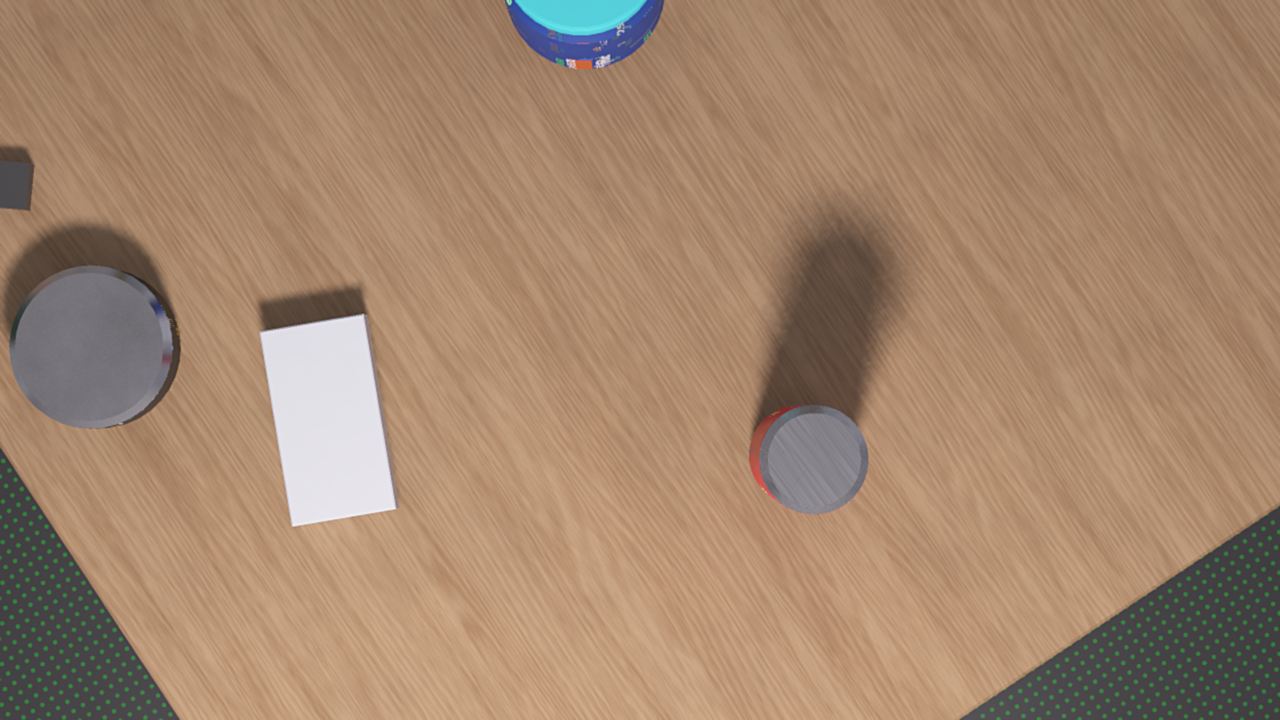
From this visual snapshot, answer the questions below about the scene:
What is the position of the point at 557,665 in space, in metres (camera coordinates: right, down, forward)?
(-0.044, 0.162, 1.457)

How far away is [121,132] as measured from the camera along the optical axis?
4.797 ft

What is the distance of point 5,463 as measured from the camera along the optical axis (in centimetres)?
228.6

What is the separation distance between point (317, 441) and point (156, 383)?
0.088 m

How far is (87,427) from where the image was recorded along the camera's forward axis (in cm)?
142.8

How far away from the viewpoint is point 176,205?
4.794ft

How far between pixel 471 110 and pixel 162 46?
6.62 inches

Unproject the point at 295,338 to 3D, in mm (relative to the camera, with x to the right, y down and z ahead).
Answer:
(-180, -11, 1437)

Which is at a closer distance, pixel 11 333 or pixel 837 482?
pixel 837 482

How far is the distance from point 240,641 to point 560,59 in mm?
351

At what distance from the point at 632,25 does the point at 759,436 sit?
0.214m

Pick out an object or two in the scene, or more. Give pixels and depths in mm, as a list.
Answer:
- box [329,419]: 1436 mm

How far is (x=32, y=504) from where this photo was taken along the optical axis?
228.5cm

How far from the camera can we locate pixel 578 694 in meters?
1.456

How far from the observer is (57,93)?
1.462 metres

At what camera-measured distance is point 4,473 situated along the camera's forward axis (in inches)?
90.00

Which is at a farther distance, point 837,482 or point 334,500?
point 334,500
